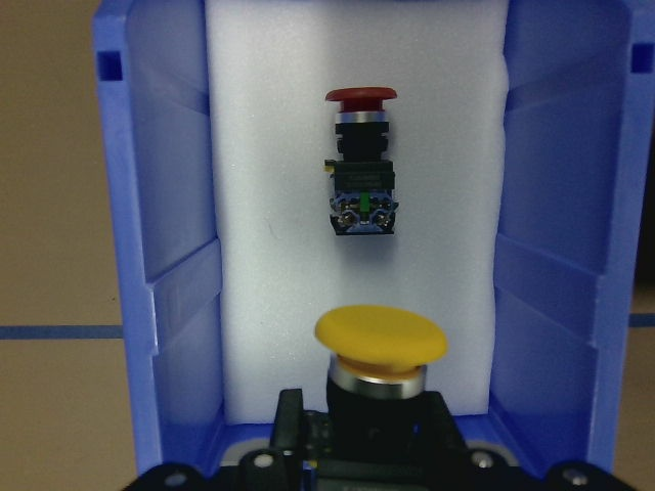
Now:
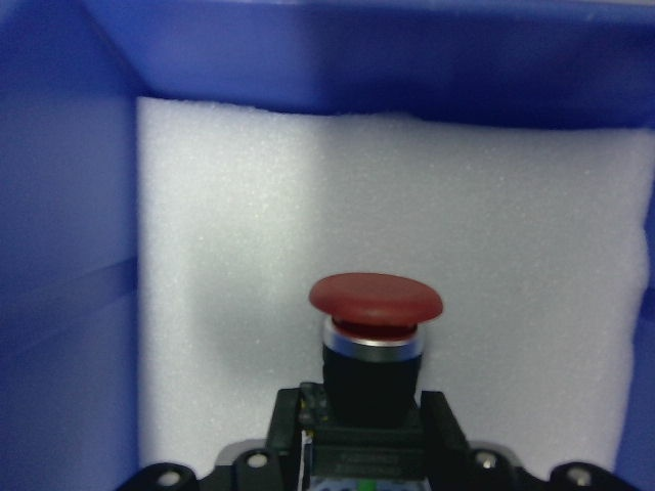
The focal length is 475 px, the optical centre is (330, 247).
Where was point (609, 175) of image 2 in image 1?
[479, 24]
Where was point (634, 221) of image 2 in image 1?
[495, 51]
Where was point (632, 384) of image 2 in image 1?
[504, 150]
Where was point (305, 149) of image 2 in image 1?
[302, 21]
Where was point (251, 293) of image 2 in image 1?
[276, 111]
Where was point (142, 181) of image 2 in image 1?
[209, 46]
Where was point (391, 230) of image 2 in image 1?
[356, 67]
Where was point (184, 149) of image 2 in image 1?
[232, 25]
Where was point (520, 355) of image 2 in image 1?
[437, 139]
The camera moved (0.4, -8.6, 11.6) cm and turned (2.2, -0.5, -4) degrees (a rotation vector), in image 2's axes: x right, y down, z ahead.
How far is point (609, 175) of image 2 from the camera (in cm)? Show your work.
Match in image 1: (479, 24)
Lens distortion: small
Without the rotation = (479, 24) rotated by (-2.2, 0.5, 4) degrees = (495, 56)
Parallax in y = 56 − 175 = -119 px
Pixels from centre = 56 − 247 = -191 px
Depth = (focal length × move down − pixels from centre × move ahead) / parallax = (475 × (-8.6) − (-191) × 11.6) / (-119) = (-4085 − (-2215.6)) / (-119) = -1869.4 / (-119) = 15.7 cm
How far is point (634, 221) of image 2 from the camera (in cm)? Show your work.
Match in image 1: (495, 51)
Lens distortion: small
Without the rotation = (495, 51) rotated by (-2.2, 0.5, 4) degrees = (510, 83)
Parallax in y = 83 − 221 = -138 px
Pixels from centre = 83 − 247 = -164 px
Depth = (focal length × move down − pixels from centre × move ahead) / parallax = (475 × (-8.6) − (-164) × 11.6) / (-138) = (-4085 − (-1902.4)) / (-138) = -2182.6 / (-138) = 15.8 cm
